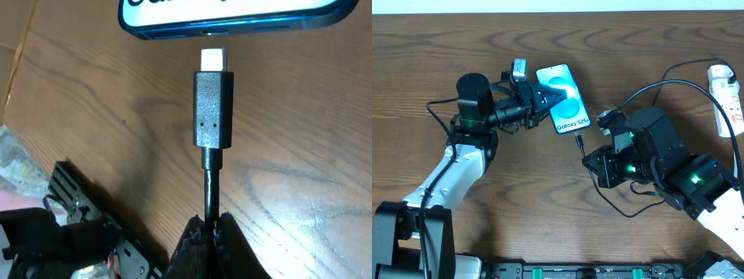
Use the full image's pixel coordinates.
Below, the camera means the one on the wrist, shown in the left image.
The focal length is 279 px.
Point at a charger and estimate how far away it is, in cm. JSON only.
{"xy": [214, 113], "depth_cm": 8.9}
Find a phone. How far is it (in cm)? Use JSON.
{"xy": [241, 4], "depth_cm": 7.8}
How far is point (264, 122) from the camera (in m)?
0.31
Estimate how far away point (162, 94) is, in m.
0.41
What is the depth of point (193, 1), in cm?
8.6
